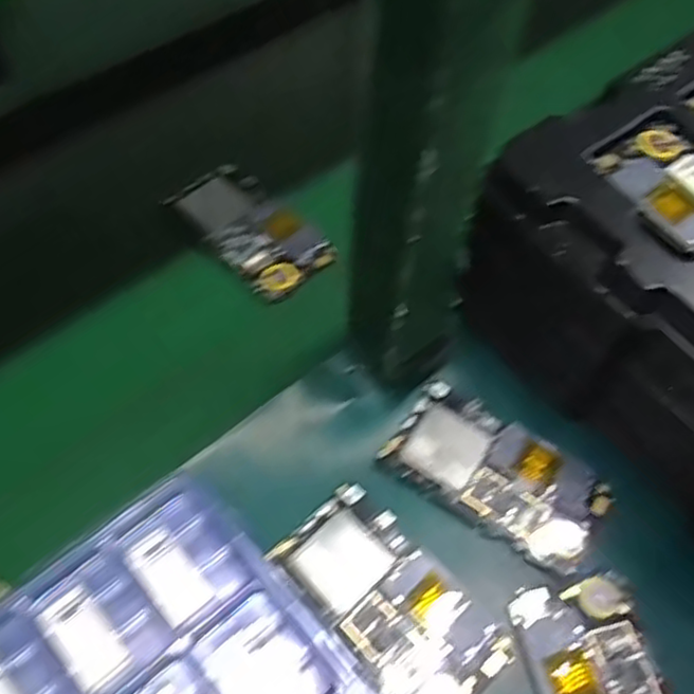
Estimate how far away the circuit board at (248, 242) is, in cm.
53.6
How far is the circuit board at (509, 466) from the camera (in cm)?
43.2
